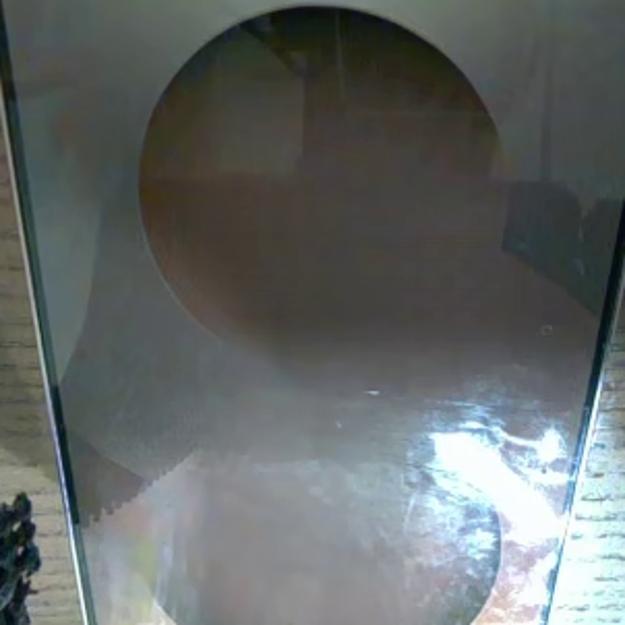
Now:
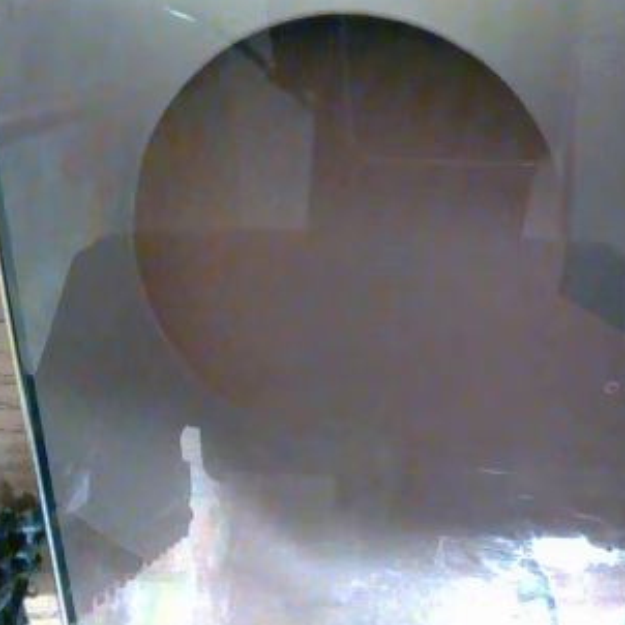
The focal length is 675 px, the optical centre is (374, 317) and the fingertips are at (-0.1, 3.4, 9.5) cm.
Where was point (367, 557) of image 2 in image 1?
[337, 478]
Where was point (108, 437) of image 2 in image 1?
[113, 374]
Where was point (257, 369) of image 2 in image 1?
[244, 307]
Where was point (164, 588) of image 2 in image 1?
[162, 504]
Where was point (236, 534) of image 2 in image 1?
[225, 456]
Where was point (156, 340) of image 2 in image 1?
[157, 282]
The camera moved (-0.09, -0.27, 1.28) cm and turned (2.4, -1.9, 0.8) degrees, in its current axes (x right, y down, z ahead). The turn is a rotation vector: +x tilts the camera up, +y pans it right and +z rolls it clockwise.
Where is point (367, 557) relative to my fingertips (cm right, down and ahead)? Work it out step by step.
Match in image 1: (337, 478)
Lens distortion: small
With the camera's turn undone = (337, 478) rotated by (-2.4, 1.9, -0.8) degrees = (362, 508)
Parallax in y = 508 − 557 = -49 px
Pixels from centre = 508 − 317 = 191 px
Depth = (focal length × move down − pixels from centre × move ahead) ÷ parallax = (675 × (-0.27) − 191 × 1.28) ÷ (-49) = (-182.25 − 244.48) ÷ (-49) = -426.73 ÷ (-49) = 8.7 cm
Right of the camera = (x − centre x) × depth ÷ focal length = (367 − 374) × 8.7 ÷ 675 = -0.1 cm
Down from the camera = (y − centre y) × depth ÷ focal length = (557 − 317) × 8.7 ÷ 675 = 3.1 cm
Offset = (right, down, depth) − fingertips = (-0.1, 3.1, 8.7) − (-0.1, 3.4, 9.5) = (0.0, -0.3, -0.8) cm
Between the fingers? yes
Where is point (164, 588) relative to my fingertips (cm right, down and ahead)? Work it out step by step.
Match in image 1: (162, 504)
Lens distortion: small
With the camera's turn undone = (162, 504) rotated by (-2.4, 1.9, -0.8) degrees = (187, 536)
Parallax in y = 536 − 588 = -52 px
Pixels from centre = 536 − 317 = 219 px
Depth = (focal length × move down − pixels from centre × move ahead) ÷ parallax = (675 × (-0.27) − 219 × 1.28) ÷ (-52) = (-182.25 − 280.32) ÷ (-52) = -462.57 ÷ (-52) = 8.9 cm
Right of the camera = (x − centre x) × depth ÷ focal length = (164 − 374) × 8.9 ÷ 675 = -2.8 cm
Down from the camera = (y − centre y) × depth ÷ focal length = (588 − 317) × 8.9 ÷ 675 = 3.6 cm
Offset = (right, down, depth) − fingertips = (-2.8, 3.6, 8.9) − (-0.1, 3.4, 9.5) = (-2.7, 0.2, -0.6) cm
Between the fingers? maybe
